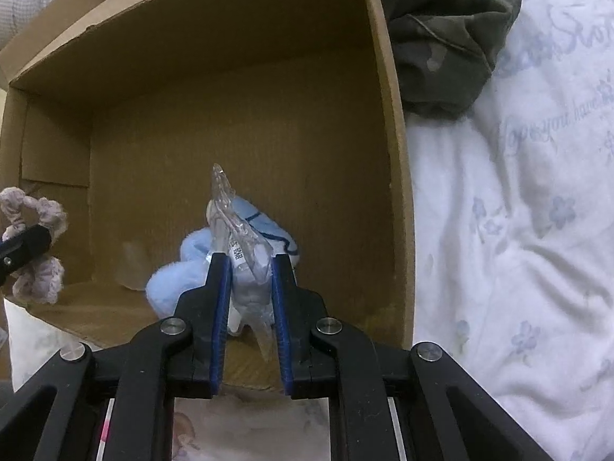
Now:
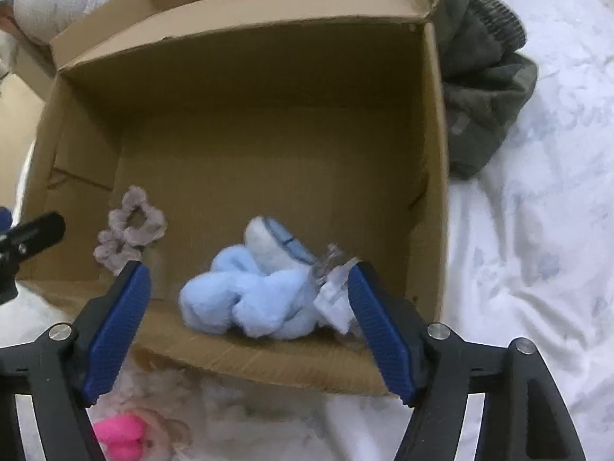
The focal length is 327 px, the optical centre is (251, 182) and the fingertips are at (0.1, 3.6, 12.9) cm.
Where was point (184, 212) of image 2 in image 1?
[159, 200]
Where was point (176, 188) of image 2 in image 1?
[148, 176]
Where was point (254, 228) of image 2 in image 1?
[212, 209]
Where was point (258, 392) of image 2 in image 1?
[236, 389]
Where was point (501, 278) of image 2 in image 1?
[508, 231]
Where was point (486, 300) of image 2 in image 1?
[492, 258]
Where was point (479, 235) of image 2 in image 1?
[477, 182]
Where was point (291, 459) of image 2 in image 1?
[291, 446]
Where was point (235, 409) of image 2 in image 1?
[225, 400]
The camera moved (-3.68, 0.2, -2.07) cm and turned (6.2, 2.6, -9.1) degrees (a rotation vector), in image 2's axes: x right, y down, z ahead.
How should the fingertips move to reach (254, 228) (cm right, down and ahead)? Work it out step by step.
In image 1: (212, 209)
Lens distortion: small
Without the rotation = (212, 209) rotated by (-6.2, -2.6, 9.1) degrees = (190, 237)
Disparity in x = 190 - 254 = -64 px
Pixels from centre = 190 - 251 = -61 px
Depth = (focal length * move right - pixels from centre * move ahead) / disparity = (327 * (-3.68) - (-61) * (-2.07)) / (-64) = (-1203.36 - 126.27) / (-64) = -1329.63 / (-64) = 20.8 cm
Right of the camera = (x - centre x) * depth / focal length = (254 - 251) * 20.8 / 327 = 0.2 cm
Down from the camera = (y - centre y) * depth / focal length = (228 - 182) * 20.8 / 327 = 2.9 cm
From the fingertips = (right, down, depth) - fingertips = (0.2, 2.9, 20.8) - (0.1, 3.6, 12.9) = (0.1, -0.7, 7.9) cm
Between the fingers? no
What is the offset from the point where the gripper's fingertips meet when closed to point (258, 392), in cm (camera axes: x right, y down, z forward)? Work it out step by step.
In image 1: (236, 389)
Lens distortion: too large to triangulate
Depth by eye ≈ 19.6 cm
Right of the camera ≈ 0.5 cm
Down from the camera ≈ 14.8 cm
From the fingertips = (right, down, depth) - fingertips = (0.5, 14.8, 19.6) - (0.1, 3.6, 12.9) = (0.4, 11.2, 6.7) cm
Between the fingers? no
